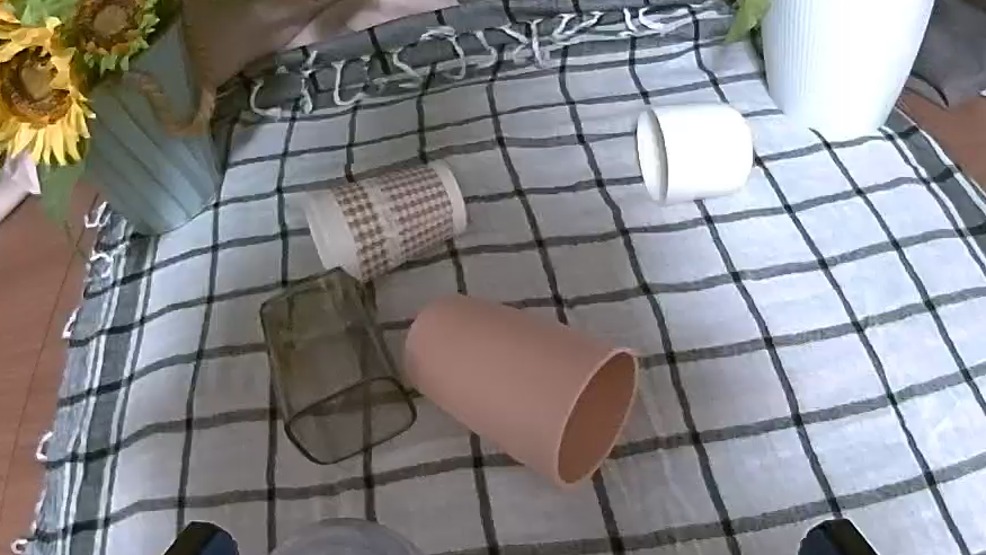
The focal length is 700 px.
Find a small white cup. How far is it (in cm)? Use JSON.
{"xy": [694, 153], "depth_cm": 41.4}
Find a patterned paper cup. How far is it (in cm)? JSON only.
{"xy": [390, 221], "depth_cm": 41.4}
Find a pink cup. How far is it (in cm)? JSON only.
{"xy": [525, 396], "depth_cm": 31.1}
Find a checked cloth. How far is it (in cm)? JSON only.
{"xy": [790, 458], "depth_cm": 33.8}
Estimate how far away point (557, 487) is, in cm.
34.8
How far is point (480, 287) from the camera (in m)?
0.44
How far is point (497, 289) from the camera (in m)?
0.43
